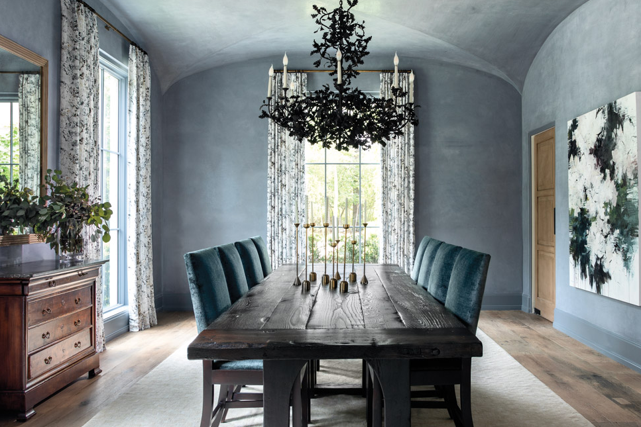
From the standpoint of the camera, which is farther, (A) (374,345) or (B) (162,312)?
(B) (162,312)

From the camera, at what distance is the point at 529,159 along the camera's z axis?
6251 mm

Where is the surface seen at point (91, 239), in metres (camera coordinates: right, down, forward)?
(-1.81, 0.21, 4.52)

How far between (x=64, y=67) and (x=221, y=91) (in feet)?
8.37

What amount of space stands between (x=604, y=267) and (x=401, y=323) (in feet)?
9.01

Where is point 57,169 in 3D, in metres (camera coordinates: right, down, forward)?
(-1.86, -0.31, 4.03)

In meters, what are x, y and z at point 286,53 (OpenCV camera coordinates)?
(-0.40, -1.95, 6.70)

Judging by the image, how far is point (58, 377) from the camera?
3523 millimetres

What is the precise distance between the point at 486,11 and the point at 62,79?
12.1ft

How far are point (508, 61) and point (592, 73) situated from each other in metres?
1.60

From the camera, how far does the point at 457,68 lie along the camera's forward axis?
21.6 feet

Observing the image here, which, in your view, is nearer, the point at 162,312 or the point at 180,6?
the point at 180,6

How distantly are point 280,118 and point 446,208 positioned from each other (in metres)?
3.46

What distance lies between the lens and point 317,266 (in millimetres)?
4652

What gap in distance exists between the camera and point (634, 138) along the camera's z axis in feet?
12.5

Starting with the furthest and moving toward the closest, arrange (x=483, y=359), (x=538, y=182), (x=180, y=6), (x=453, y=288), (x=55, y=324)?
(x=538, y=182), (x=180, y=6), (x=483, y=359), (x=55, y=324), (x=453, y=288)

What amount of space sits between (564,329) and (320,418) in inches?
124

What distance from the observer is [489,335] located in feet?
16.8

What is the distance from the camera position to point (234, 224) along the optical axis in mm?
6710

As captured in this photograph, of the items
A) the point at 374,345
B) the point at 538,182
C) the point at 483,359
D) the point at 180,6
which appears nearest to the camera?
the point at 374,345

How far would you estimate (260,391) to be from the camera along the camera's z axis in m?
3.65

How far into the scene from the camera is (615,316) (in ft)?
13.8

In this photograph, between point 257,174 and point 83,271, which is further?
point 257,174
